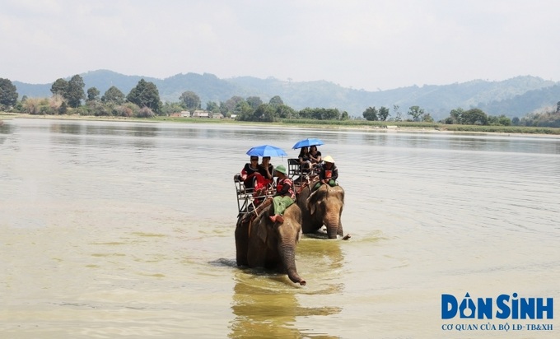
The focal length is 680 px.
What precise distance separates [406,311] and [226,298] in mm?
3508

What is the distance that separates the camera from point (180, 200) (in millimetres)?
27031

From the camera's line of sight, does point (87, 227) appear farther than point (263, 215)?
Yes

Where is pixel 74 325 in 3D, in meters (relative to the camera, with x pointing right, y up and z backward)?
(-3.44, -2.61, -11.47)

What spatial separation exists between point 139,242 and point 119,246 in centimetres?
83

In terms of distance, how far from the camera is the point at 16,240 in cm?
1784

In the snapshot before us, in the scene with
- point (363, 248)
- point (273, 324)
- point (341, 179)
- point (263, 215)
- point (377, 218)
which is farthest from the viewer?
point (341, 179)

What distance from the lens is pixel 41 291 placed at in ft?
43.7

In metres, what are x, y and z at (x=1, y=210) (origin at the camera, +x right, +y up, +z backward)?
(-9.09, -1.33, -22.34)

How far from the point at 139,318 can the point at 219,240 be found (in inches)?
304

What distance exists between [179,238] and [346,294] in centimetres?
701

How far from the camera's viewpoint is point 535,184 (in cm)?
3688

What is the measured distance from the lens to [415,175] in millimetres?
40625

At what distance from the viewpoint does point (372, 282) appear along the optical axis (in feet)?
49.8

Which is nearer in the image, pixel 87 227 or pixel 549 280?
pixel 549 280

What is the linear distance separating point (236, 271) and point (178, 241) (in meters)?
3.98

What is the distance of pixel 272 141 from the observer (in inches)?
2926

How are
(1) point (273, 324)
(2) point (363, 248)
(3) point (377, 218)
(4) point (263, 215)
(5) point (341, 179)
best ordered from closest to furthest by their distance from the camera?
(1) point (273, 324)
(4) point (263, 215)
(2) point (363, 248)
(3) point (377, 218)
(5) point (341, 179)

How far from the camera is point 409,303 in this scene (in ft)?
44.6

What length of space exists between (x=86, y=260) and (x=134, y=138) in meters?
59.7

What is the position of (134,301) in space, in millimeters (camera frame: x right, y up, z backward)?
(-2749, -2500, -12953)

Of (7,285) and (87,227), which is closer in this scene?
(7,285)

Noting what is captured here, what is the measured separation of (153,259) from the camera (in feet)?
54.5
